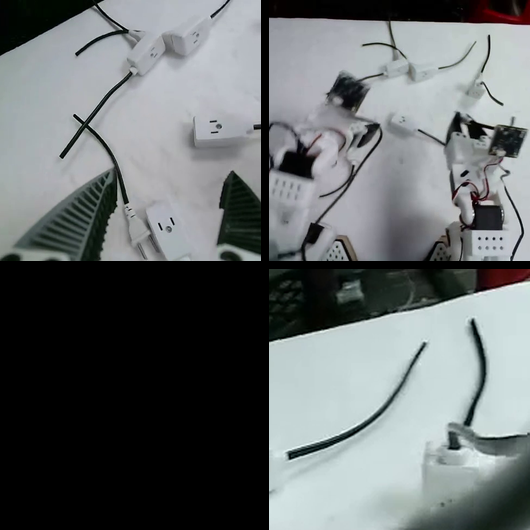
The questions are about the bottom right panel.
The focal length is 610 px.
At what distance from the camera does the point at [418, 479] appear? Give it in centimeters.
Approximately 32.9 cm.
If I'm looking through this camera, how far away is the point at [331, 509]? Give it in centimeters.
Approximately 31.8 cm.
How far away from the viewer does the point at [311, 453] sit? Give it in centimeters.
About 35.5 cm from the camera.
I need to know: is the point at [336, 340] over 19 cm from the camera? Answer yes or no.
Yes
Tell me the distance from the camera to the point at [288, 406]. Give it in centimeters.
The depth is 39.3 cm.
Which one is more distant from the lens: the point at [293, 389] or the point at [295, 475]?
The point at [293, 389].
